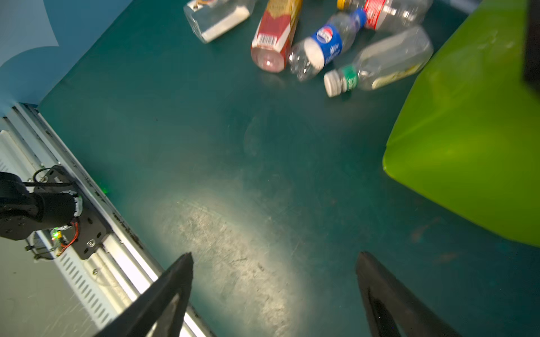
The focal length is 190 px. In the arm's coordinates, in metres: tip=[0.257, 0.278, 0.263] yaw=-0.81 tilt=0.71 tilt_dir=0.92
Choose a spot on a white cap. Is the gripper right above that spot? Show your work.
White cap: at (332, 81)
Going straight down, the gripper lands at: (287, 220)
Gap right in the image ≈ 0.086 m
Gap up in the image ≈ 0.227 m
Image right, in the arm's axes = (cos(yaw), sin(yaw)) = (cos(-0.81), sin(-0.81)) = (0.689, -0.724)
Image up, in the arm's axes = (-sin(yaw), cos(yaw)) = (0.724, 0.689)
Move = gap right * image right + gap up * image up = 0.086 * (0.689, -0.724) + 0.227 * (0.724, 0.689) = (0.224, 0.094) m
Goal = tip + move = (0.257, 0.278) + (0.224, 0.094) = (0.481, 0.372) m
Distance to move = sqrt(0.224^2 + 0.094^2) = 0.243 m
Lined up (within 0.02 m)? 0.243 >= 0.02, so no
